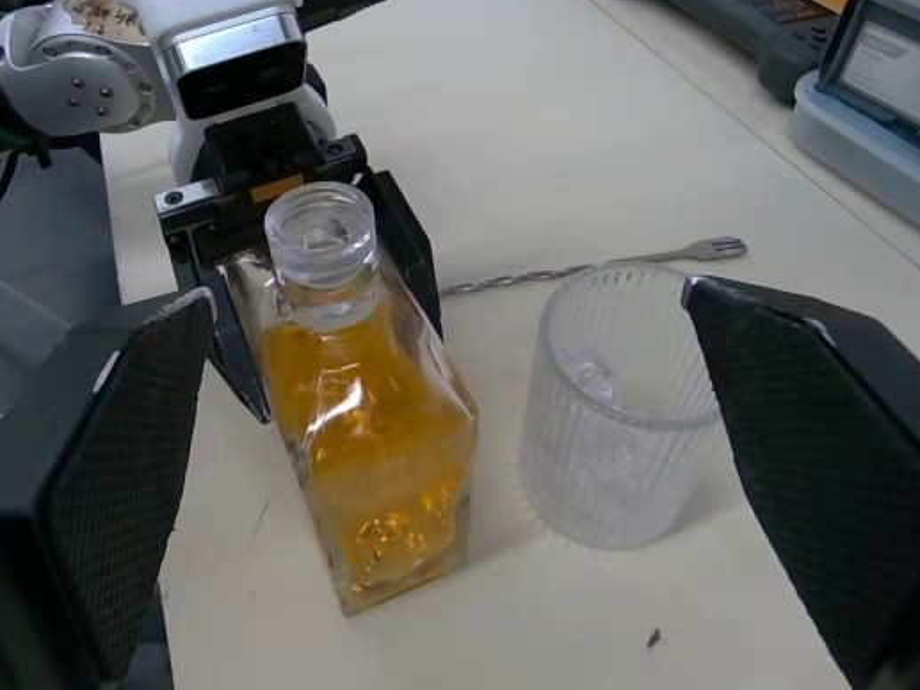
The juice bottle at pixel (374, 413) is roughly 5 cm across.
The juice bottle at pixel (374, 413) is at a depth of 19 cm.
